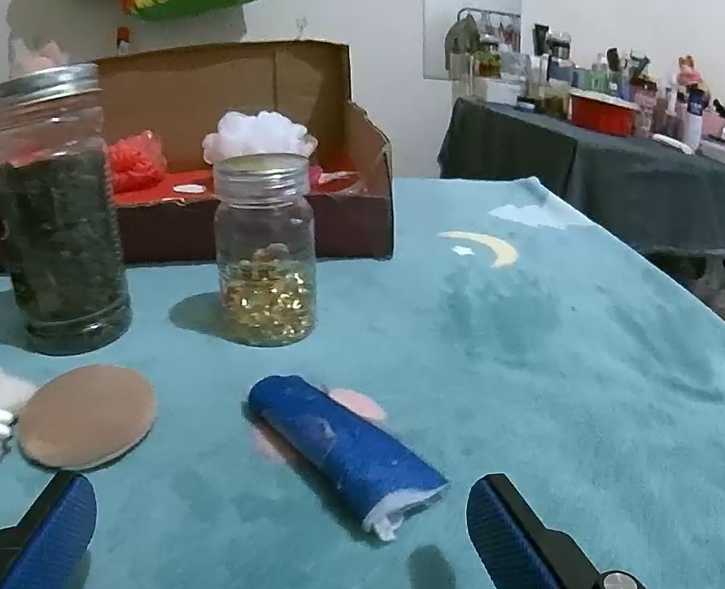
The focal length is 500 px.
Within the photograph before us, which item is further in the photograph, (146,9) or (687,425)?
(146,9)

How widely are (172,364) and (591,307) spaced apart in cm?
22.4

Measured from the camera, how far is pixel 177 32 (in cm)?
116.5

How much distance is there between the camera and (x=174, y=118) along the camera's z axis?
0.487 metres

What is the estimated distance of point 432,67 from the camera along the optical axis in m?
1.301

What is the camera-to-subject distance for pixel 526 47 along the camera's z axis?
1.297m

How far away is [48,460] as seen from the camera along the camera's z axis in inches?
5.28

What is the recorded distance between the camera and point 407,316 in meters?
0.247

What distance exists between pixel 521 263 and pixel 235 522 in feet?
0.832

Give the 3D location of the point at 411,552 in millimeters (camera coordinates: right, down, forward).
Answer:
(15, 69, 124)

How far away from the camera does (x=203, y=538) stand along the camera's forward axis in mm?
122

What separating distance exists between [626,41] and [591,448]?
163.2cm

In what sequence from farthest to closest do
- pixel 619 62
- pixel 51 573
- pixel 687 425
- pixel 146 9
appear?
pixel 619 62 > pixel 146 9 > pixel 687 425 > pixel 51 573

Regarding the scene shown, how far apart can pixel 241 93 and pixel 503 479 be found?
48.3 centimetres

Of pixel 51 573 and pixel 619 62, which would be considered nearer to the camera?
pixel 51 573

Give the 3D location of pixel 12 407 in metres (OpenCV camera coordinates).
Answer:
(-0.128, 0.040, 0.149)

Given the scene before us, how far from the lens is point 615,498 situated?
0.141 meters

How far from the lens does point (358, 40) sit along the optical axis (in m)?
1.247

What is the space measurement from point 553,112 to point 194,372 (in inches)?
47.45

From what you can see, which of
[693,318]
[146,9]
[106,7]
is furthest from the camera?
[106,7]

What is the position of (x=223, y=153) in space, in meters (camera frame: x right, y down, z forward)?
(-0.120, -0.128, 0.423)

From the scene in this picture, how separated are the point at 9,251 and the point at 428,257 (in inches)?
9.46
